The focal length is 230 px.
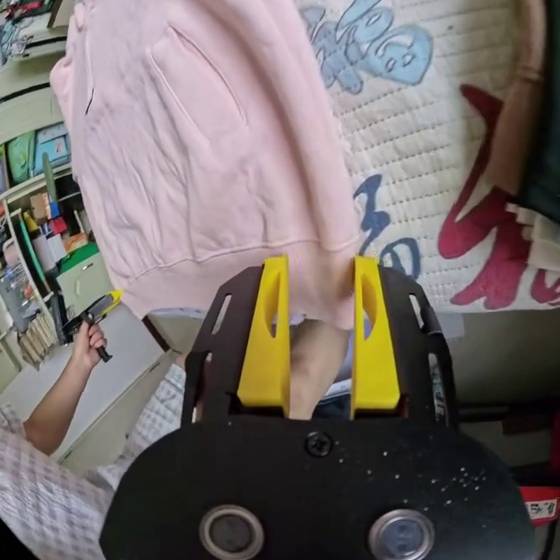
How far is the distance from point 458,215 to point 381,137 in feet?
0.28

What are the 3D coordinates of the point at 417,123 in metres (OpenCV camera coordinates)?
(0.094, -0.112, 0.123)

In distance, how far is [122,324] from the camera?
2761 millimetres

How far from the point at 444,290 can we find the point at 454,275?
1.8 centimetres

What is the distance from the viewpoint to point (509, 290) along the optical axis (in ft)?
0.47

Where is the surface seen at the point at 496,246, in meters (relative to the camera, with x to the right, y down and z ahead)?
(0.171, -0.025, 0.132)

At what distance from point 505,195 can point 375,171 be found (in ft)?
0.35

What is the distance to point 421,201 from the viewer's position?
5.96 inches

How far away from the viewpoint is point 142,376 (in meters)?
2.96

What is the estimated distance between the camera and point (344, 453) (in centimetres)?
4.4

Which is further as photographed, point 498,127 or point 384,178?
point 384,178

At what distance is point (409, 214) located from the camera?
161 mm

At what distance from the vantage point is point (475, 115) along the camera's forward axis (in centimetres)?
9.8

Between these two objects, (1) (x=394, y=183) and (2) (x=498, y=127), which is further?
(1) (x=394, y=183)

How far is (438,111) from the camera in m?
0.11

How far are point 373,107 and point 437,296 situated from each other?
0.570ft

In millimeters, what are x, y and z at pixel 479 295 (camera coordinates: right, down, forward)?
(182, 17, 163)

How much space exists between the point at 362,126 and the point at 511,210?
5.30 inches

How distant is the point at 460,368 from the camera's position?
2.733ft

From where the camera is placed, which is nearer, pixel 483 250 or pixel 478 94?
pixel 478 94

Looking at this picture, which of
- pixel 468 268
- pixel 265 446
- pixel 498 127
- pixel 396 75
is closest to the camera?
pixel 265 446

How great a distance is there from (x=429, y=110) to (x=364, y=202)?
0.297ft

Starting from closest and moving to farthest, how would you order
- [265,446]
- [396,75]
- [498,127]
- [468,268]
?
[265,446]
[498,127]
[396,75]
[468,268]
